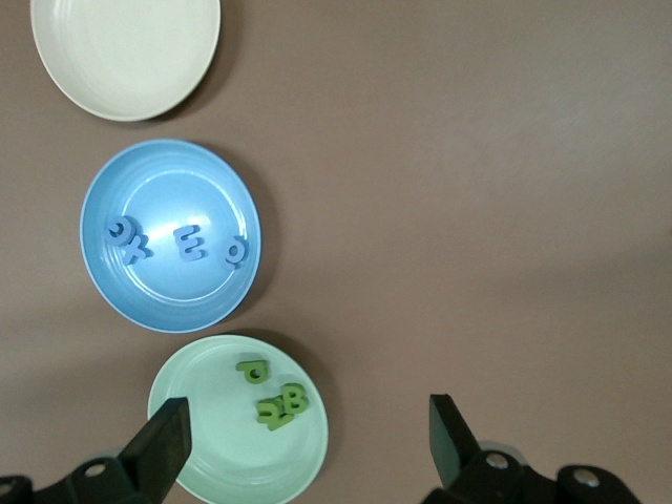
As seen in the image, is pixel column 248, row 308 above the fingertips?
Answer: Yes
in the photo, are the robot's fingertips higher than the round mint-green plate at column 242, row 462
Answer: Yes
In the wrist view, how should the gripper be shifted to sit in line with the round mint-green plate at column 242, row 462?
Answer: 0.095 m left, 0.209 m down
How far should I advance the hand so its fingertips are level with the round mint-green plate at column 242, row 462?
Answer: Roughly 0.270 m
